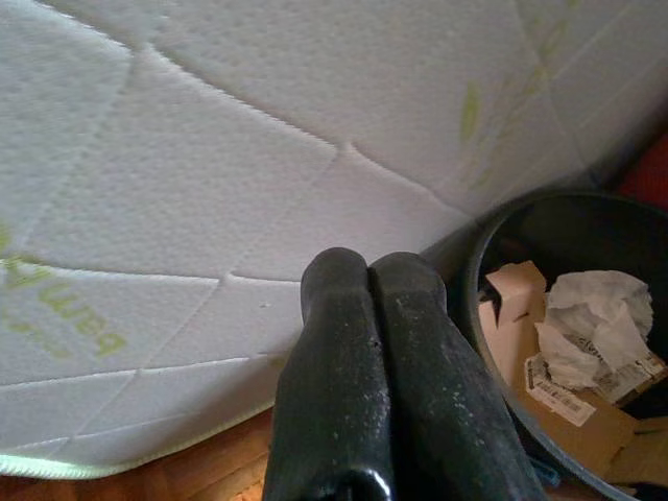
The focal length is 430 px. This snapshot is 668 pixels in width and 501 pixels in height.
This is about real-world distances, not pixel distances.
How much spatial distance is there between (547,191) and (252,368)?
0.336 meters

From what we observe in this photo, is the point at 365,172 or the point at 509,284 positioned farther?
the point at 509,284

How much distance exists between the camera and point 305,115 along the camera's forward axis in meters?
0.177

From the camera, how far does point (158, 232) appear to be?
0.188 m

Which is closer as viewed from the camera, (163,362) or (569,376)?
(163,362)

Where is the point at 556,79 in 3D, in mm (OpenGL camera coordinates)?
(137, 107, -262)

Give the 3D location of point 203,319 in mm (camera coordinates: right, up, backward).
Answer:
(-88, -45, -273)

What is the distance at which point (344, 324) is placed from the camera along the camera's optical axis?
6.4 cm

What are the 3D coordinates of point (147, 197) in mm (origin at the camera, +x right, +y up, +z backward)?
(-77, 21, -169)

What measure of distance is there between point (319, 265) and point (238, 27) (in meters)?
0.092

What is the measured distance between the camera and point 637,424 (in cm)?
44.1

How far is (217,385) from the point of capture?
38.9 cm

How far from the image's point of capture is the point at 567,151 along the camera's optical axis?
14.42 inches

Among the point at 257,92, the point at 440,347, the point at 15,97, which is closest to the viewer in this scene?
the point at 440,347

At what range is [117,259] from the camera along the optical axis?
189 mm

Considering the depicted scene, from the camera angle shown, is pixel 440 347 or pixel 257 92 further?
pixel 257 92

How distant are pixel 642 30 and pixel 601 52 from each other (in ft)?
0.105

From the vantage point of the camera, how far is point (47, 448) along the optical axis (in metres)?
0.319

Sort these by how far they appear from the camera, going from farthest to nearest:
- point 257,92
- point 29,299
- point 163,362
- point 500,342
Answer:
point 500,342
point 163,362
point 29,299
point 257,92

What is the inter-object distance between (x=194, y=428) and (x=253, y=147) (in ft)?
1.303

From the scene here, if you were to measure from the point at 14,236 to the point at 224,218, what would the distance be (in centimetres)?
8.2

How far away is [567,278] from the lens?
0.479 meters

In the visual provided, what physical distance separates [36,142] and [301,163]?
104 millimetres
